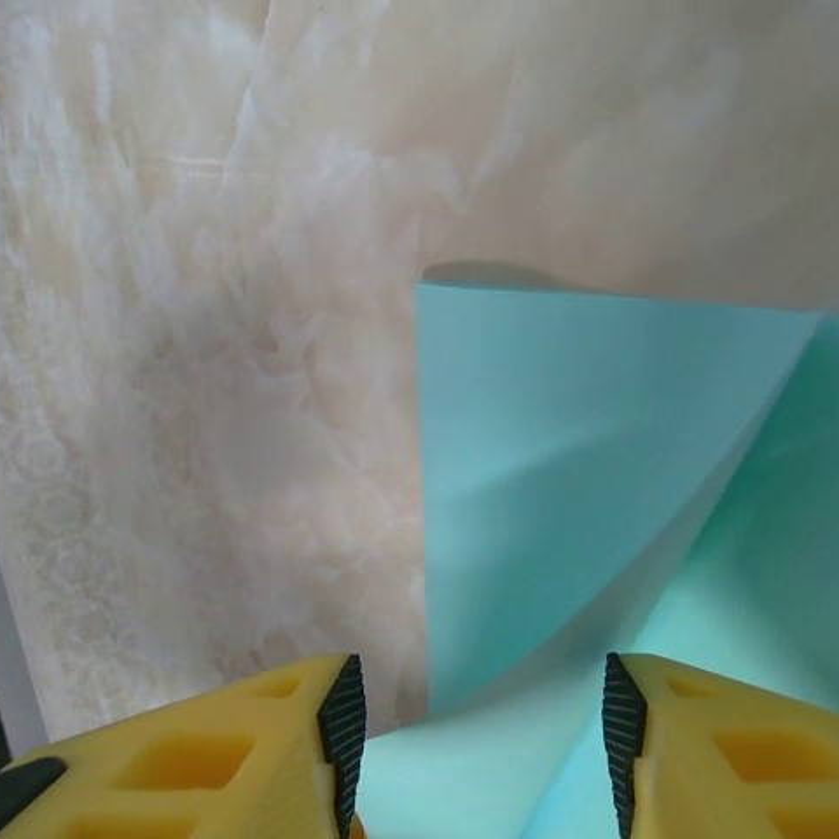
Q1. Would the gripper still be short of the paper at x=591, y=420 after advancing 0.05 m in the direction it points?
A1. no

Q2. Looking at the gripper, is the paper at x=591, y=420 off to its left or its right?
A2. right

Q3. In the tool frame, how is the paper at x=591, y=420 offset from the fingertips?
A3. 0.018 m to the right; 0.024 m up; 0.035 m forward

